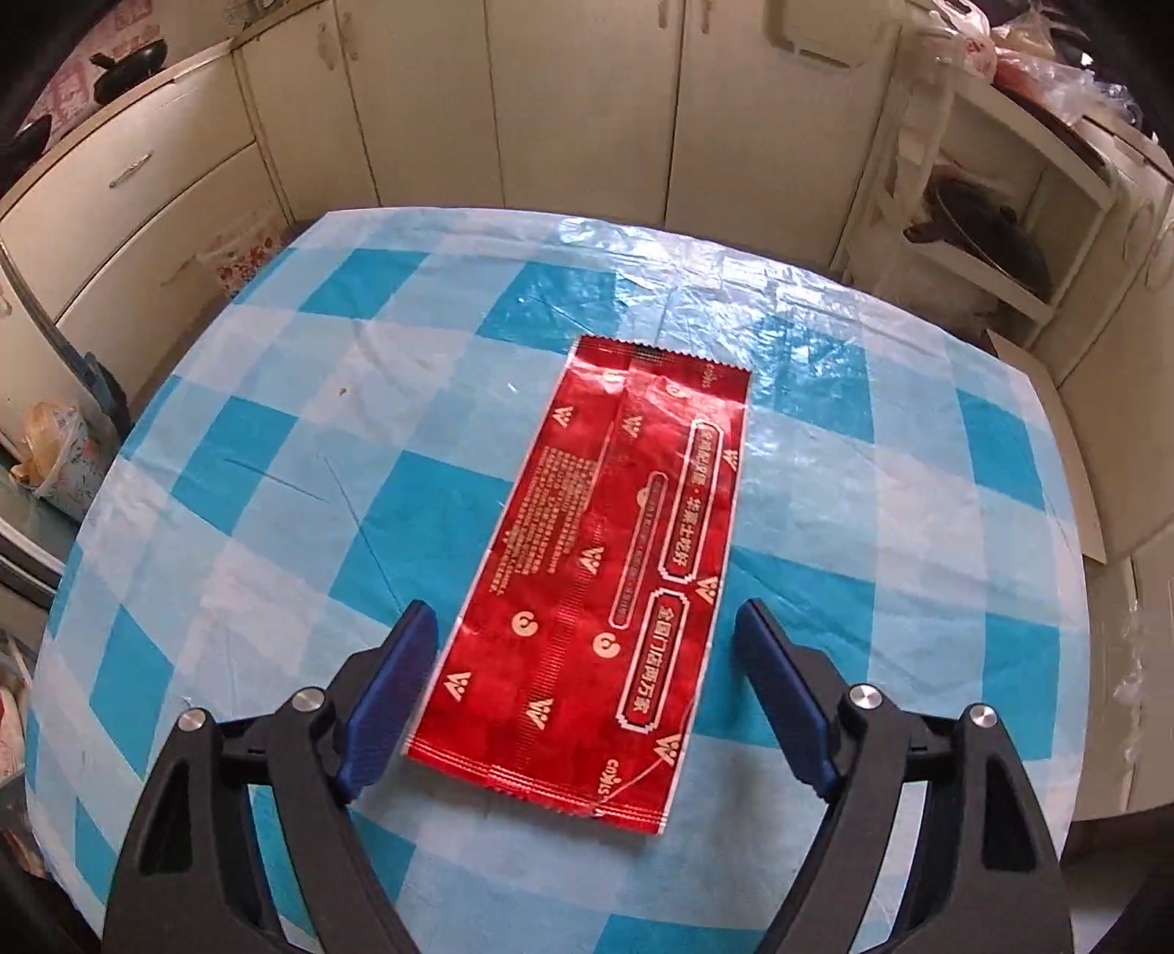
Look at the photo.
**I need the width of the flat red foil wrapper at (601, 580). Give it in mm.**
66

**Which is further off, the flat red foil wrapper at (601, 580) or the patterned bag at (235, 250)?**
patterned bag

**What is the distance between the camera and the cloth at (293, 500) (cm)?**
13.5

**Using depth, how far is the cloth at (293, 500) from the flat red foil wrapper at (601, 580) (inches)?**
4.3

